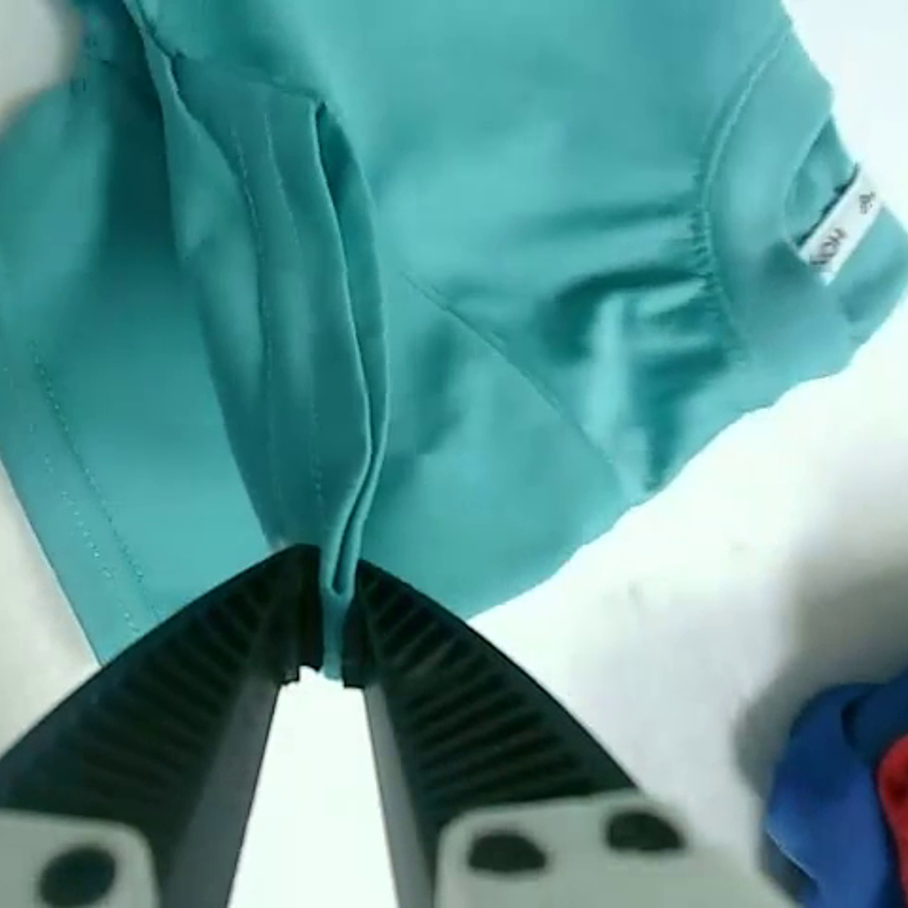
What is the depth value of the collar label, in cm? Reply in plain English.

That's 20.3 centimeters.

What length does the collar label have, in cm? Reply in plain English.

That's around 2.4 centimeters.

